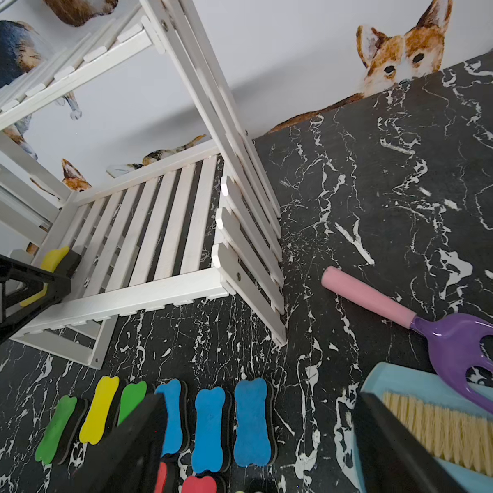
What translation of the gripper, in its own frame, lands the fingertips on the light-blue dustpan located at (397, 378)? right by 12.3 centimeters, then down by 13.0 centimeters, then forward by 12.2 centimeters
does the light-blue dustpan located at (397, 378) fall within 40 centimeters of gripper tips yes
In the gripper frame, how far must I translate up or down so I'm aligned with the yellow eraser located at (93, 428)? down by 25.3 centimeters
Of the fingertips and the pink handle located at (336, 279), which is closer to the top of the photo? the pink handle located at (336, 279)
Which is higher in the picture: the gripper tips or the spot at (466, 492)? the gripper tips
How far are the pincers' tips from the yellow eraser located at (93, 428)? approx. 36.6 centimeters
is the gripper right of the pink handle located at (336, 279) no
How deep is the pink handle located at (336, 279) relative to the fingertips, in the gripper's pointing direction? approx. 20.9 centimeters
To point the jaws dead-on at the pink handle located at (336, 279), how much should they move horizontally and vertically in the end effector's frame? right by 8.1 centimeters, then down by 8.3 centimeters
